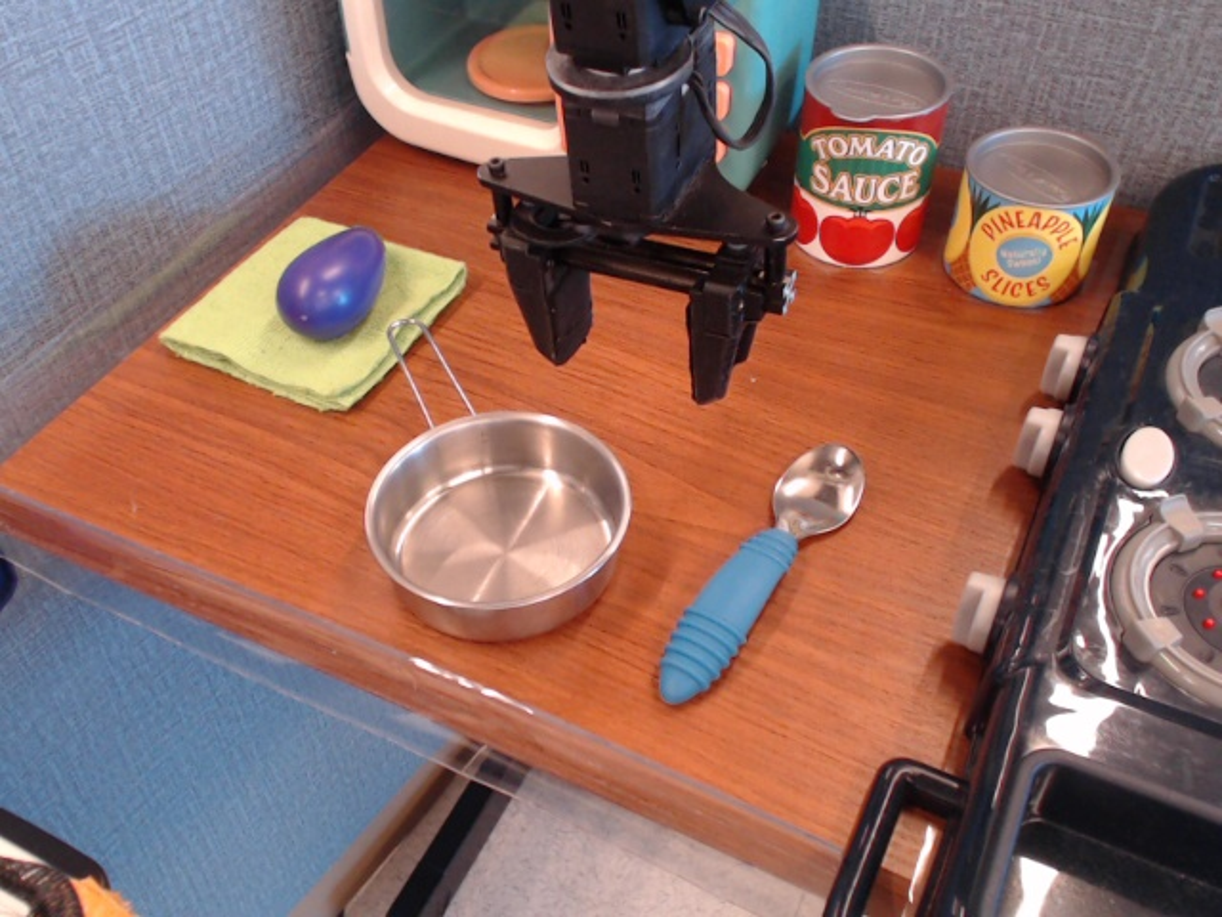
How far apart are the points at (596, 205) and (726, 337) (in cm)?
5.4
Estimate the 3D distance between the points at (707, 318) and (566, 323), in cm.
6.3
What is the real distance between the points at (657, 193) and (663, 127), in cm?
1.9
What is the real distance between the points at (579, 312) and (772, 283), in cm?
8.1
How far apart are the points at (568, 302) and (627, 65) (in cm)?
10.1
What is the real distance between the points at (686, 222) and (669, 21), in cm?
5.7
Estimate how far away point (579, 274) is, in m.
0.388
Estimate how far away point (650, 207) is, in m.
0.329
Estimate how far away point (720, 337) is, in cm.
34.7
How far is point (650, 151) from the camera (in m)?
0.316
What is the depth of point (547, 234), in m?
0.365
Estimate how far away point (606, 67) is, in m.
0.303
